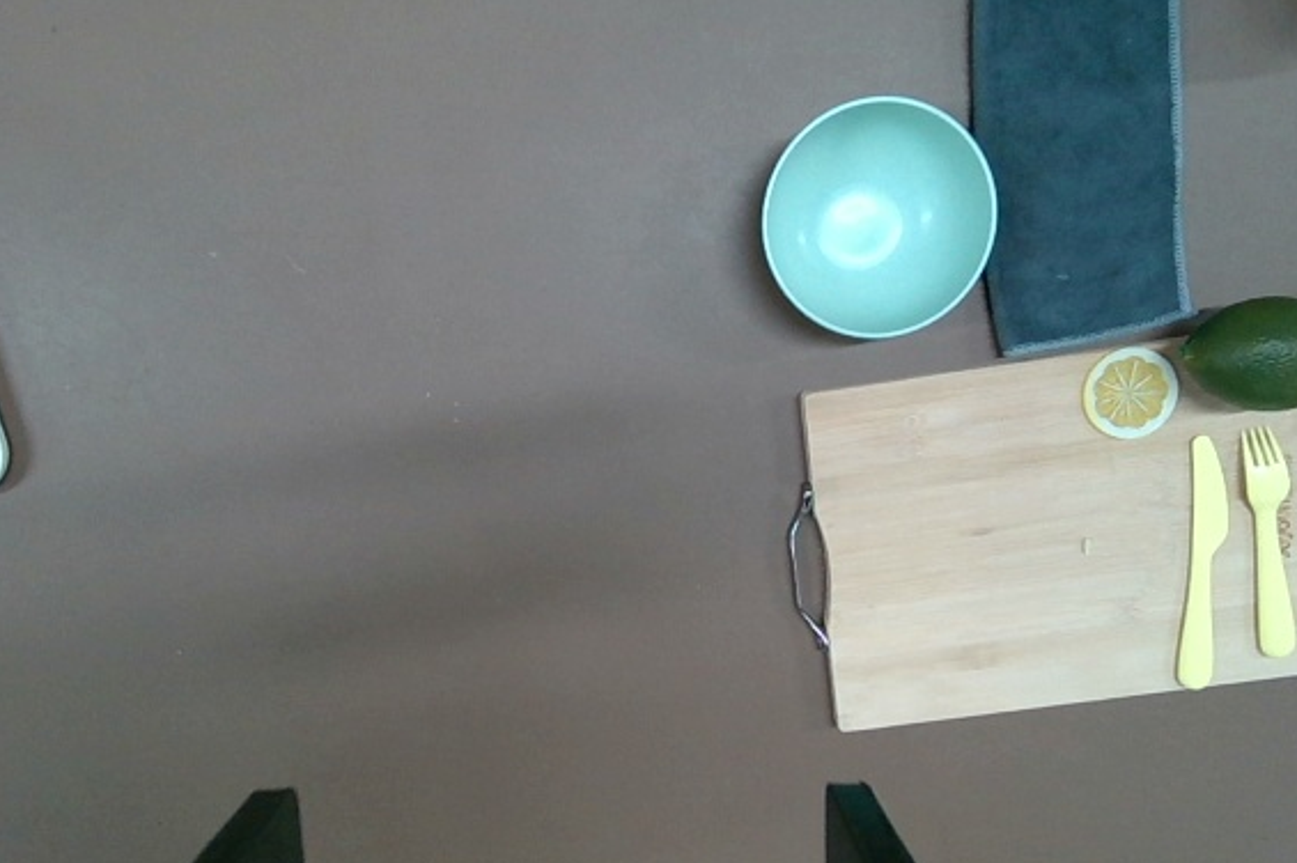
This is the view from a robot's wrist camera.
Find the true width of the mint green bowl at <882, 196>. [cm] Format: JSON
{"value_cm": 13.2}
